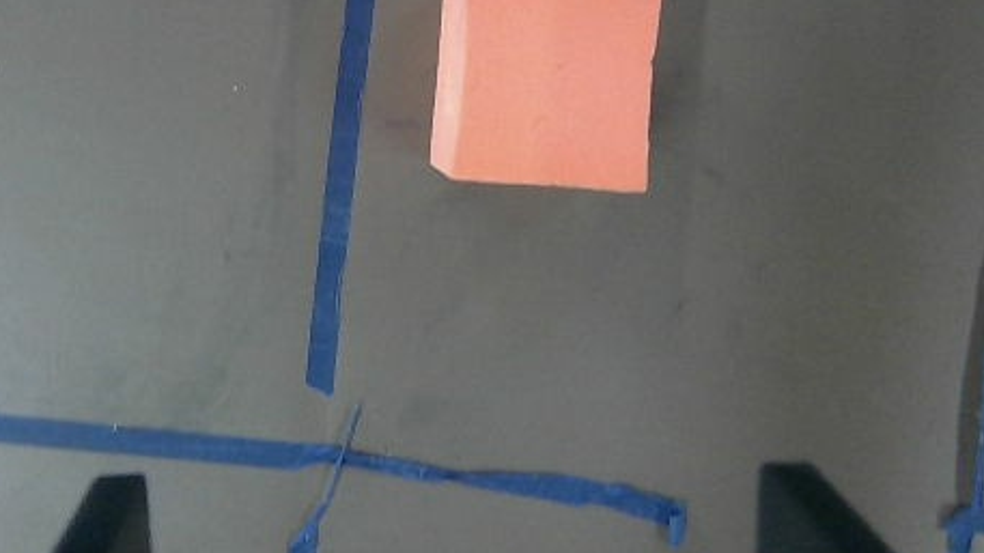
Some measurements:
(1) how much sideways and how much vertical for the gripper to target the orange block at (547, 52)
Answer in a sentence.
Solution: The planar move that aligns the end effector with the orange block at (547, 52) is 3.8 cm to the right and 6.7 cm up.
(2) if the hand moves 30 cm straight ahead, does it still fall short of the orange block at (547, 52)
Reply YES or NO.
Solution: NO
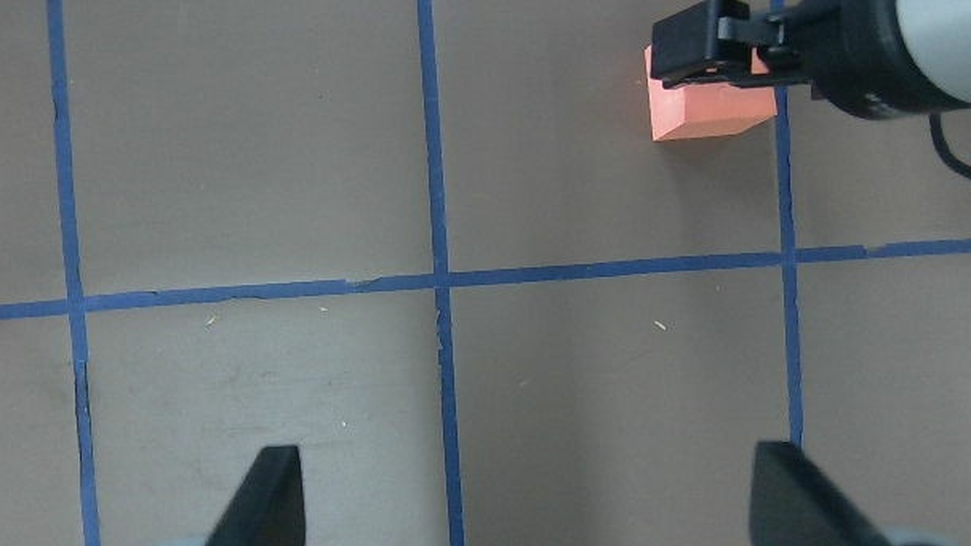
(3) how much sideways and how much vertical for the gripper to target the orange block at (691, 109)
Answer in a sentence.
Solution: The planar move that aligns the end effector with the orange block at (691, 109) is 11.3 cm to the right and 7.8 cm up.
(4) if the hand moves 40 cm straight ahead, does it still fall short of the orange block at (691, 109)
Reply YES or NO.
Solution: NO
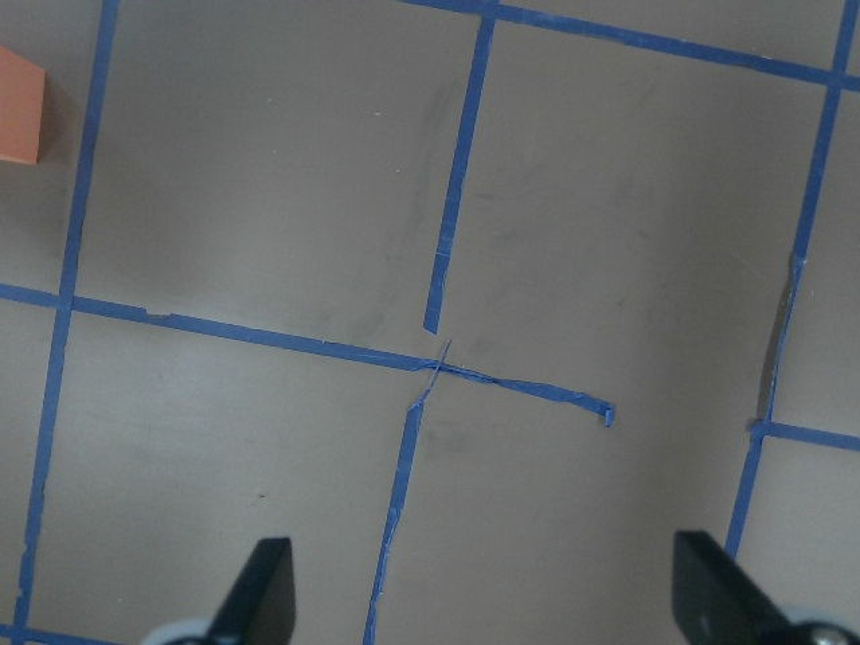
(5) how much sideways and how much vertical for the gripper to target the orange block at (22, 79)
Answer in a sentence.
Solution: The planar move that aligns the end effector with the orange block at (22, 79) is 27.0 cm to the left and 18.6 cm up.
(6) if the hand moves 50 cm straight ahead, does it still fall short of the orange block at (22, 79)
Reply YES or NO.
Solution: NO
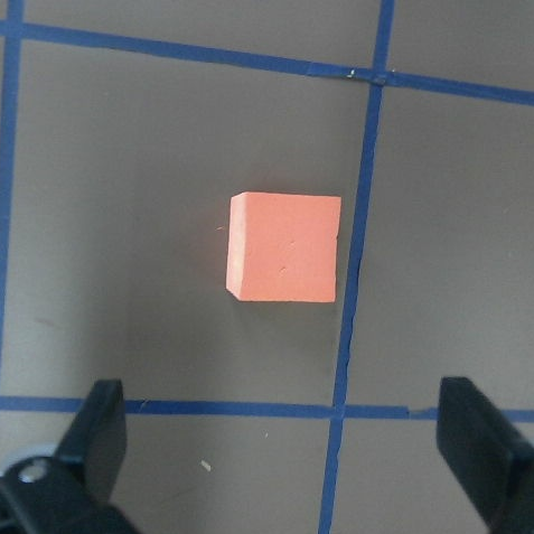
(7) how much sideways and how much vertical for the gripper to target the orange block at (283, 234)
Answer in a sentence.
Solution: The planar move that aligns the end effector with the orange block at (283, 234) is 0.9 cm to the right and 2.7 cm up.
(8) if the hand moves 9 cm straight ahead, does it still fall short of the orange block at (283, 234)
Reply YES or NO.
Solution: YES
